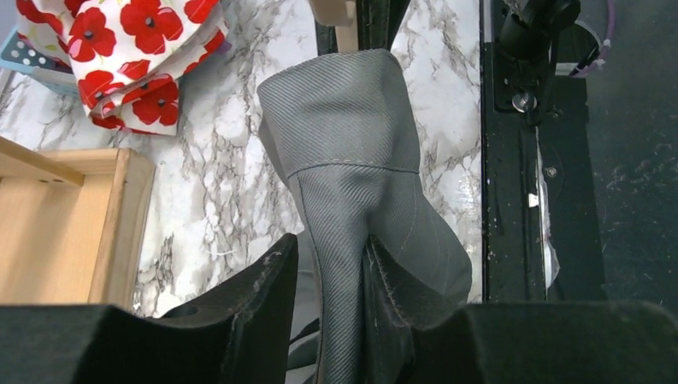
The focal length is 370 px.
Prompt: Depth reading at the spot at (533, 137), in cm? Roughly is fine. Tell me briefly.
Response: Its depth is about 45 centimetres.

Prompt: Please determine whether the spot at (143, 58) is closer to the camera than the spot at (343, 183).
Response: no

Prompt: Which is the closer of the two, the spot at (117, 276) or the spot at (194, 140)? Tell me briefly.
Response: I'd say the spot at (117, 276).

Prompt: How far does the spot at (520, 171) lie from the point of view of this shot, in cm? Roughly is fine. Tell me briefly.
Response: Depth: 44 centimetres.

